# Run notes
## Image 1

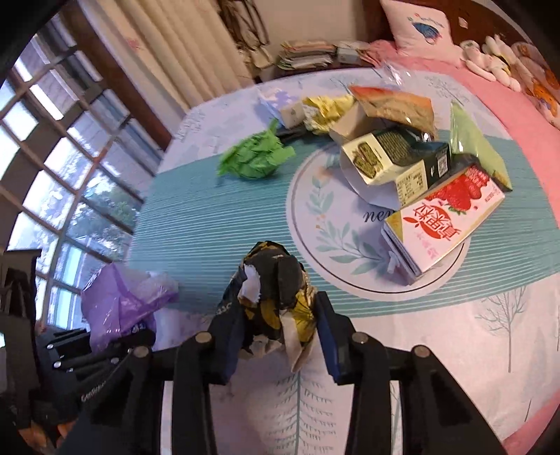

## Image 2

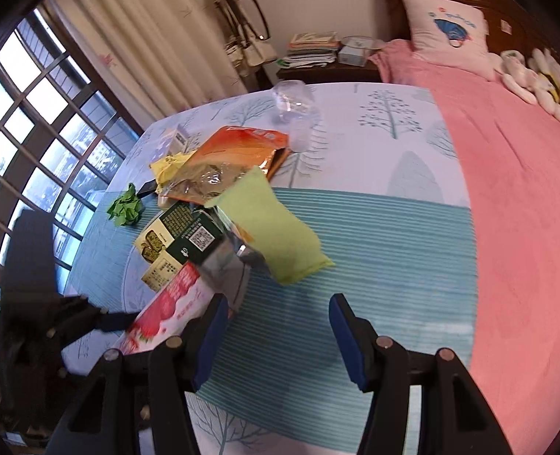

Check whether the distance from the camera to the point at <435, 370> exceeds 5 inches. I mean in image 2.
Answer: no
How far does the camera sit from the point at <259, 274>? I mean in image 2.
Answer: 7.8 inches
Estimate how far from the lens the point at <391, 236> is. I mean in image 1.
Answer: 5.8 inches
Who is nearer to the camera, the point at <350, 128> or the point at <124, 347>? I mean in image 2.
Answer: the point at <124, 347>
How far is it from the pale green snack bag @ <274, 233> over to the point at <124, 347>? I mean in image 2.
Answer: 6.0 inches
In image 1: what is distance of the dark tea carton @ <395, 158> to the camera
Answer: 7.3 inches
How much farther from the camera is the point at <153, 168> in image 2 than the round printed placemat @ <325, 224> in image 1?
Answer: 2.2 inches
